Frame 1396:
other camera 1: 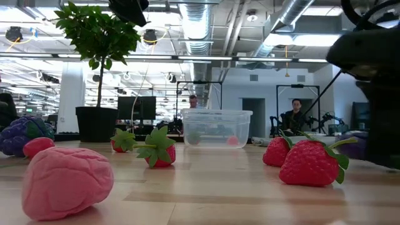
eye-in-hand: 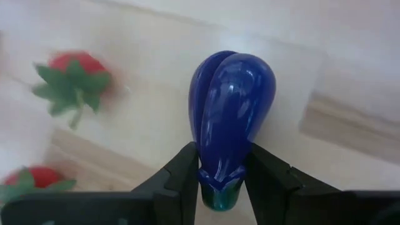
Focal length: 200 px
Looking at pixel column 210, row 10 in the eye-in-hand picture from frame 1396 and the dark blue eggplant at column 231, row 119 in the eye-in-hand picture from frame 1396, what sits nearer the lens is the dark blue eggplant at column 231, row 119 in the eye-in-hand picture from frame 1396.
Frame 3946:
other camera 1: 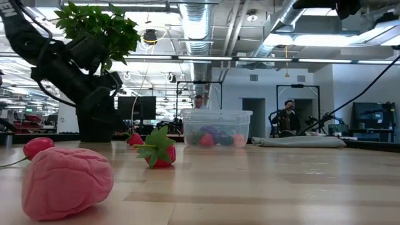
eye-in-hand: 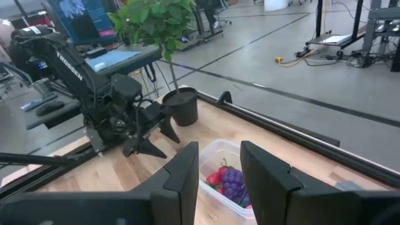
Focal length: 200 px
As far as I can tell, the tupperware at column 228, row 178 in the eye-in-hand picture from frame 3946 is four hundred twenty-one millimetres from the camera.
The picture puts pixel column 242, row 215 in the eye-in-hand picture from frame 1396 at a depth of one hundred thirteen millimetres.
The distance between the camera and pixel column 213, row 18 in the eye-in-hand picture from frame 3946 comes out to five thousand five hundred sixty-three millimetres.
